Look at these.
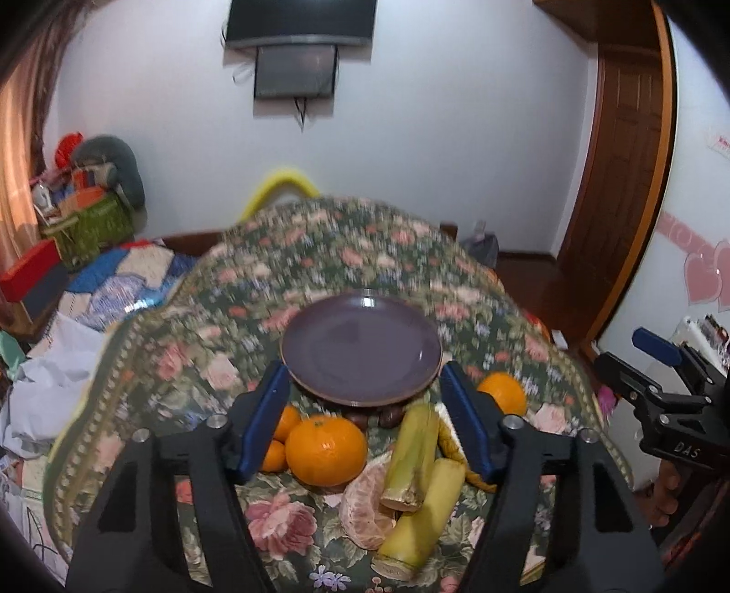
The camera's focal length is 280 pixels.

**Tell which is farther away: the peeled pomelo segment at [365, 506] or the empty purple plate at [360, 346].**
the empty purple plate

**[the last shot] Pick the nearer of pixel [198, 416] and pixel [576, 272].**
pixel [198, 416]

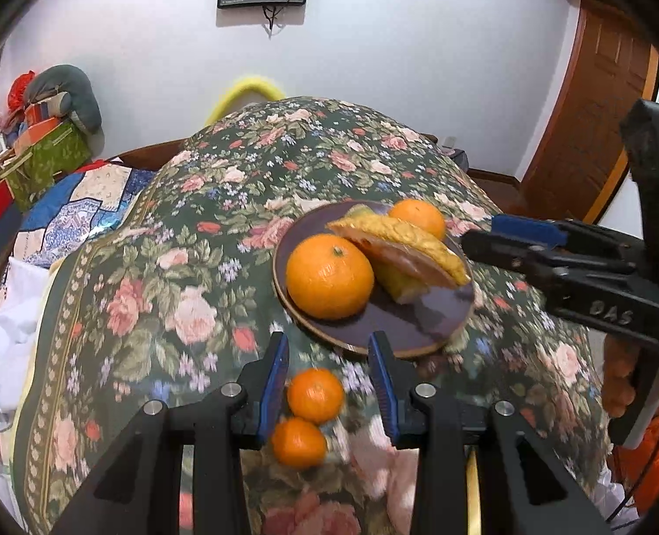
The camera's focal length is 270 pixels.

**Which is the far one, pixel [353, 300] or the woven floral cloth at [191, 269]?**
the woven floral cloth at [191, 269]

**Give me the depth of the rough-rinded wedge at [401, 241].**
about 17.5 cm

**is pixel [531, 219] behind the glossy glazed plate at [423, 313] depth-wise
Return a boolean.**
false

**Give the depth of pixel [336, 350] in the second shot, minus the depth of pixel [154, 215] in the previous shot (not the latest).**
-106.6 cm

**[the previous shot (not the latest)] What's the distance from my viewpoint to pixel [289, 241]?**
about 58.1 cm

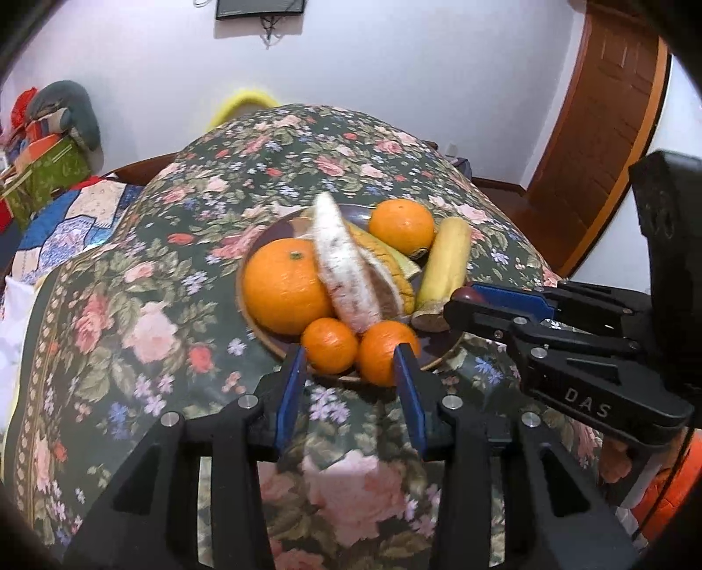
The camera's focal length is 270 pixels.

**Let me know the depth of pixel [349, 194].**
about 34.6 cm

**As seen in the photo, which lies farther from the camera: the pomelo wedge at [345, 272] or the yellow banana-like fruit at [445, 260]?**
the yellow banana-like fruit

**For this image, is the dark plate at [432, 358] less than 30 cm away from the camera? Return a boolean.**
true

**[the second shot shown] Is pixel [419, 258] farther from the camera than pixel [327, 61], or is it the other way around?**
pixel [327, 61]

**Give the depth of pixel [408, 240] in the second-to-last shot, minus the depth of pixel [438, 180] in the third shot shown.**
-26.1 cm

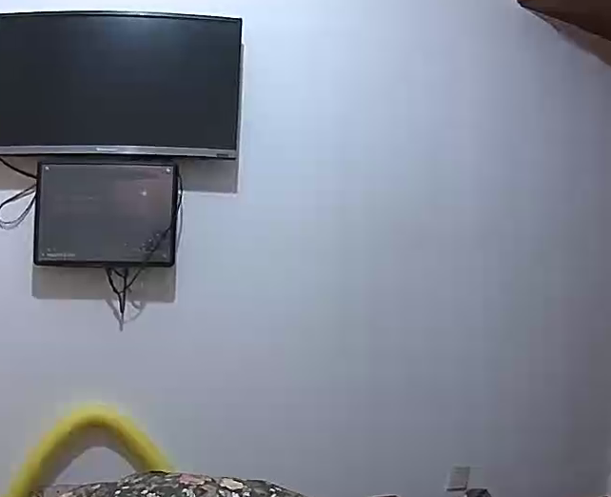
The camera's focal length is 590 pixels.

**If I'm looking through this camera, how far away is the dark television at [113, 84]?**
about 155.1 cm

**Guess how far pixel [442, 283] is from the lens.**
about 192.2 cm

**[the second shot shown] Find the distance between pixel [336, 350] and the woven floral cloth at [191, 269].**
about 14.5 cm

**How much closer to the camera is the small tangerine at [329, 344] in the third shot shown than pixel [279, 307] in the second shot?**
7.2 cm

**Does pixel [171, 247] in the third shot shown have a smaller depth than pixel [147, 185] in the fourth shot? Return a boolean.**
true

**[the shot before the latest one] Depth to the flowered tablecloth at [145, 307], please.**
about 16.2 cm

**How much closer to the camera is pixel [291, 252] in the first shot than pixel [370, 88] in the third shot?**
61.0 cm

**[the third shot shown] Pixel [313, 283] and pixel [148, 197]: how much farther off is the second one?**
about 20.4 cm

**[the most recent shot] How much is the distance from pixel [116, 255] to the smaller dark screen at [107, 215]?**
about 11.4 cm

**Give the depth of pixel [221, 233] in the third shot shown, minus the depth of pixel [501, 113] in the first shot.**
-106.2 cm

